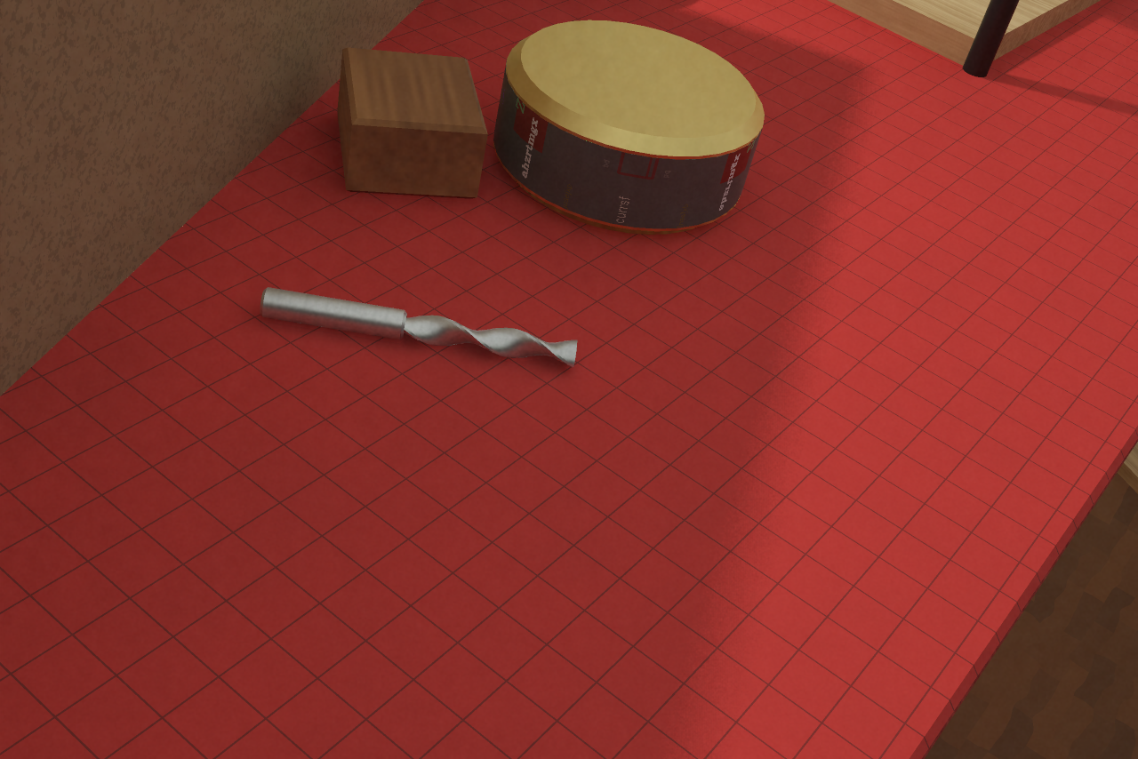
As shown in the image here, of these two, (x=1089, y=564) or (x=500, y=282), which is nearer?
(x=500, y=282)

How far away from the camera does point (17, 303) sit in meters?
0.292

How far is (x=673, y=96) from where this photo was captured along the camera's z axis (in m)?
0.404

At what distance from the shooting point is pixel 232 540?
278 mm

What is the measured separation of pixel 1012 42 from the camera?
57.6cm

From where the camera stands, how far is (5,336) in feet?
0.958

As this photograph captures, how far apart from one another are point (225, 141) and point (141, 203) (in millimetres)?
45

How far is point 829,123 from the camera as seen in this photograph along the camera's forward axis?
1.609ft

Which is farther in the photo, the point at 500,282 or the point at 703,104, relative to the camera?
the point at 703,104

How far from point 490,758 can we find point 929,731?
0.096 m

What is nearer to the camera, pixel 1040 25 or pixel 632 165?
pixel 632 165

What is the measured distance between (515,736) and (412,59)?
0.236 metres

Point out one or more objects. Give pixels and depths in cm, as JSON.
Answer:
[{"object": "block", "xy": [410, 124], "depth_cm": 37.9}]

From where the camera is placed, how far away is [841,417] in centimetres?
35.2

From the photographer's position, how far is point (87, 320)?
324 millimetres

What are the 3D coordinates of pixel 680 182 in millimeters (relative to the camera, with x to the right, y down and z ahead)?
(34, -60, 390)

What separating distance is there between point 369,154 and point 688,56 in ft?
0.384

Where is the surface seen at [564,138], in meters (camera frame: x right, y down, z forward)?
(-0.001, -0.072, 0.385)
